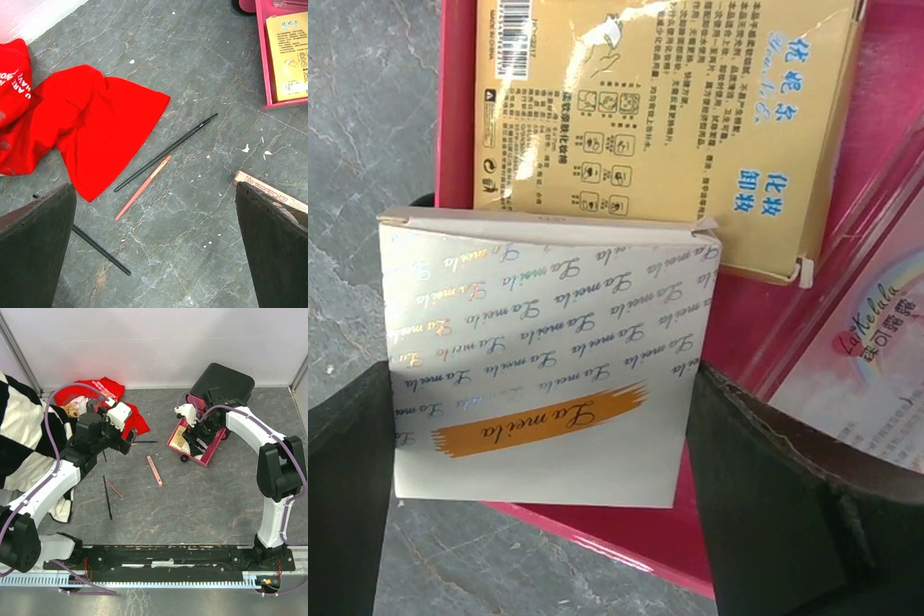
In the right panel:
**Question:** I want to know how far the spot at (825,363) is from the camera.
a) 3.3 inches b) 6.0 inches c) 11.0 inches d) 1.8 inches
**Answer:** b) 6.0 inches

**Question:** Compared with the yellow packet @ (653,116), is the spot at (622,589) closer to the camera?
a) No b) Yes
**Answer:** a) No

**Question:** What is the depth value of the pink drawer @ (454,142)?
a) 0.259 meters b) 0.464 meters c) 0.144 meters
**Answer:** c) 0.144 meters

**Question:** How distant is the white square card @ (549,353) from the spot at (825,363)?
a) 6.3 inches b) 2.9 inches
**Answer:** b) 2.9 inches

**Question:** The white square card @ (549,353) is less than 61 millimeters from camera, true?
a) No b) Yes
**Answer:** a) No

